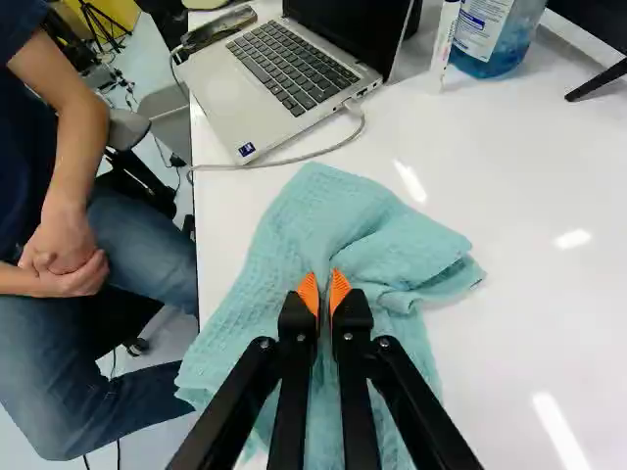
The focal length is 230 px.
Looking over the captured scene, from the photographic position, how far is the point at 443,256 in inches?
7.10

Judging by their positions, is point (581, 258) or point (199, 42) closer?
point (581, 258)

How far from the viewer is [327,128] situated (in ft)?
0.96

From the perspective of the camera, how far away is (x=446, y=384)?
0.529ft

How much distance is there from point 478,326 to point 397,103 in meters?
0.27

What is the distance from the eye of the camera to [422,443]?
0.287 ft

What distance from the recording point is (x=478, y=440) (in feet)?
0.48

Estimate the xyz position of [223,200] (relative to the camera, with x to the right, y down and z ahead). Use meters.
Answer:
(-0.116, -0.051, 0.273)

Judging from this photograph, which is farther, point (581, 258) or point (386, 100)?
point (386, 100)

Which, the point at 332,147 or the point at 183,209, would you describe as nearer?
the point at 332,147

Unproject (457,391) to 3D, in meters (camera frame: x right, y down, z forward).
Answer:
(0.091, 0.100, 0.158)

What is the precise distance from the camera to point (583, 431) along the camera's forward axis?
0.448 feet

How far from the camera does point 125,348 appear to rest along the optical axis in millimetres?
996

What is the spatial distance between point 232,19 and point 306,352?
2.134 ft

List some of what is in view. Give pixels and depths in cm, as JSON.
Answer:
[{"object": "bench", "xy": [549, 225], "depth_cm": 19.7}, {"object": "laptop", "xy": [220, 98], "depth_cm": 34.7}, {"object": "towel", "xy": [343, 220], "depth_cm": 20.4}]

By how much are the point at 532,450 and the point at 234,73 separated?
1.754 feet

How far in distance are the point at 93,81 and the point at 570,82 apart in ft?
11.22

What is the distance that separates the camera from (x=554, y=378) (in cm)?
15.2
